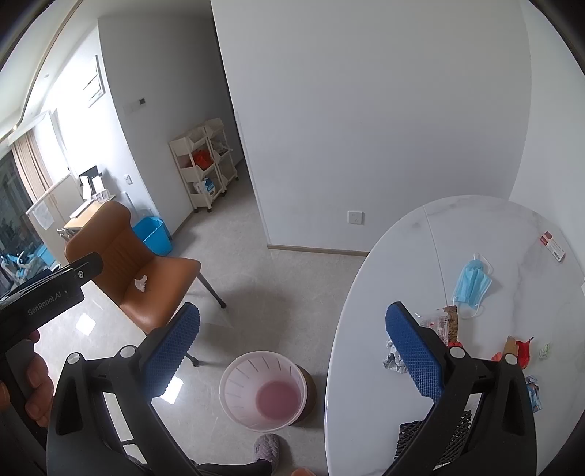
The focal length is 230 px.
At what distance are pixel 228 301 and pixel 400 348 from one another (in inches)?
56.73

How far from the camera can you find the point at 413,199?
112.6 centimetres

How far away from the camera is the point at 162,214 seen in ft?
6.197

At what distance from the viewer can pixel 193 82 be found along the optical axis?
6.159ft

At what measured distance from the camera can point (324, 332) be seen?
116.4cm

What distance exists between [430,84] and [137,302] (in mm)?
1728

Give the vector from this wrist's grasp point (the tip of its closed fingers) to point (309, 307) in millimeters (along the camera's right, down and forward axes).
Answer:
(105, 362, 1173)

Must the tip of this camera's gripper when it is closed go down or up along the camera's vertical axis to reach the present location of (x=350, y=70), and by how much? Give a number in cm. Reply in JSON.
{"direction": "up", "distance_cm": 78.8}

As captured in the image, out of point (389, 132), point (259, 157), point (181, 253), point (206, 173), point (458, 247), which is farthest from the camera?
point (206, 173)

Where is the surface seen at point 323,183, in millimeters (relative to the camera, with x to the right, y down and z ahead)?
(180, -318, 1231)

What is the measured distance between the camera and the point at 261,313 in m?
1.313

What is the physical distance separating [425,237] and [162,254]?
6.458 feet

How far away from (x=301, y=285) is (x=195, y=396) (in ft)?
3.131

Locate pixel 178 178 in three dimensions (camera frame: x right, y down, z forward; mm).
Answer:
(-1140, -617, 2004)

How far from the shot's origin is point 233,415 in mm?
476

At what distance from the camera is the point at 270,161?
1.214m

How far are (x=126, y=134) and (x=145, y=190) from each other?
55.0cm

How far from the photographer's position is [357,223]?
4.455 ft

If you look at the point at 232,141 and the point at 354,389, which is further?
the point at 232,141

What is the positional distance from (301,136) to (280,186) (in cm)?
34.3

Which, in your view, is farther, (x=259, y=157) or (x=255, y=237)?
(x=255, y=237)

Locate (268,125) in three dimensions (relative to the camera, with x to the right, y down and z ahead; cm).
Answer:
(-12.0, -59.5, 105.9)

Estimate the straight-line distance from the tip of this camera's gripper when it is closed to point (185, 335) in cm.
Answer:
6.4

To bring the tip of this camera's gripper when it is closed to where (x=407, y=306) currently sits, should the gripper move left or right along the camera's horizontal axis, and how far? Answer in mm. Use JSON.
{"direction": "right", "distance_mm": 245}

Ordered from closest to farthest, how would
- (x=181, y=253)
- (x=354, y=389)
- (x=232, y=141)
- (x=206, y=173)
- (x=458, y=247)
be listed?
(x=354, y=389), (x=458, y=247), (x=181, y=253), (x=206, y=173), (x=232, y=141)

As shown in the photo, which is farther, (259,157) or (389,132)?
(259,157)

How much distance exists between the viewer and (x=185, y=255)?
71.74 inches
